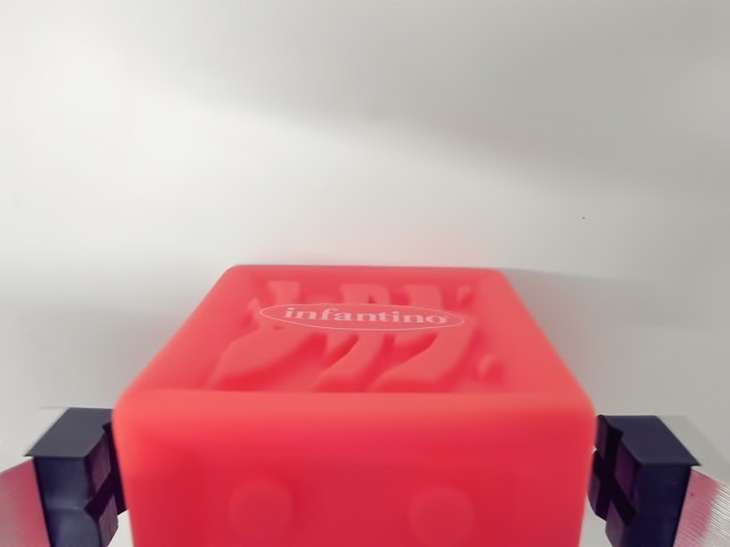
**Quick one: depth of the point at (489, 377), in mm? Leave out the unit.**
79

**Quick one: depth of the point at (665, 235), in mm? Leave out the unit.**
110

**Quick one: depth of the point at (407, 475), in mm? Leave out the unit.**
70

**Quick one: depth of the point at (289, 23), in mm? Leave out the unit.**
100

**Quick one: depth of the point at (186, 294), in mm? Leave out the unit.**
114

